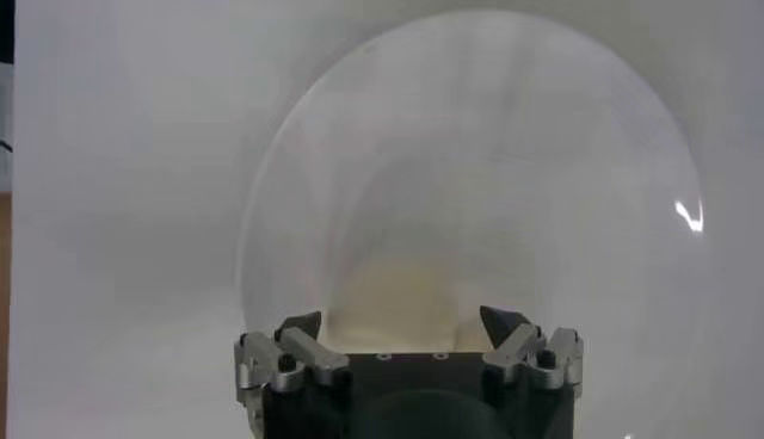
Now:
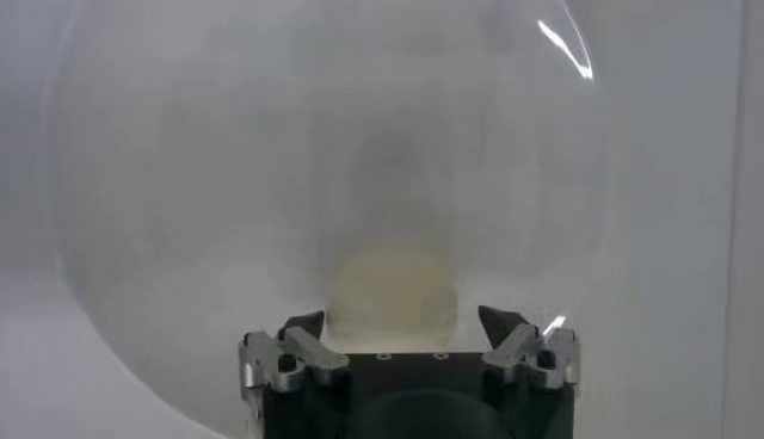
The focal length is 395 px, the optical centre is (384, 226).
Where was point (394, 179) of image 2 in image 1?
[506, 266]
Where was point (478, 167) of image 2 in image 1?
[579, 260]
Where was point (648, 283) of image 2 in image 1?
[733, 380]
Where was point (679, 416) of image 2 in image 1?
out of view
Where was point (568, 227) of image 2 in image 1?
[660, 321]
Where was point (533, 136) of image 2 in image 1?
[632, 236]
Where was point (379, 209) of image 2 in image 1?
[490, 291]
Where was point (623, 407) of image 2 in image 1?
out of view
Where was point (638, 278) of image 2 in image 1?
[722, 374]
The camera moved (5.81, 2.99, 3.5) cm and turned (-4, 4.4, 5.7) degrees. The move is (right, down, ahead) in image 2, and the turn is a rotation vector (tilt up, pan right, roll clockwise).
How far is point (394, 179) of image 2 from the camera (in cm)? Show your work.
Same point in image 1: (506, 266)
Lens distortion: small
Without the rotation = (506, 266) rotated by (4, -4.4, -5.7) degrees = (475, 227)
Parallax in x = 475 - 394 = 81 px
Pixels from centre = 475 - 384 = 91 px
Depth = (focal length · move right - pixels from centre · move ahead) / parallax = (395 · 5.81 - 91 · 3.5) / 81 = (2294.95 - 318.5) / 81 = 1976.45 / 81 = 24.4 cm
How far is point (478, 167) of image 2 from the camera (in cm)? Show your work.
Same point in image 1: (579, 260)
Lens distortion: small
Without the rotation = (579, 260) rotated by (4, -4.4, -5.7) degrees = (543, 214)
Parallax in x = 543 - 478 = 65 px
Pixels from centre = 543 - 384 = 159 px
Depth = (focal length · move right - pixels from centre · move ahead) / parallax = (395 · 5.81 - 159 · 3.5) / 65 = (2294.95 - 556.5) / 65 = 1738.45 / 65 = 26.7 cm
